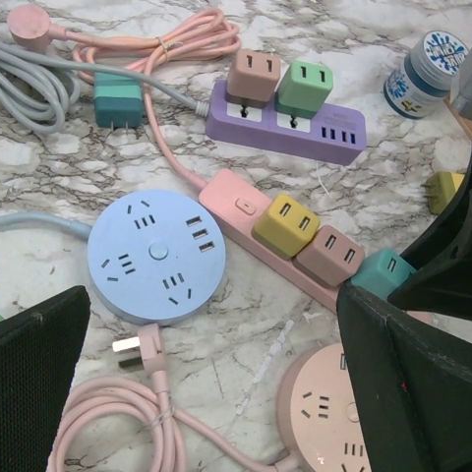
- Seen from the wrist camera, if the arm fetches the pink plug and brings it back to the gripper's starting point, is the trip out a move to the left?
- yes
- If the yellow adapter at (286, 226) is the target, is a leftward correction in the camera view the wrong move?
- yes
- If the pink plug tows the yellow adapter behind it, which way is the pair heading in the image, left or right?
- left
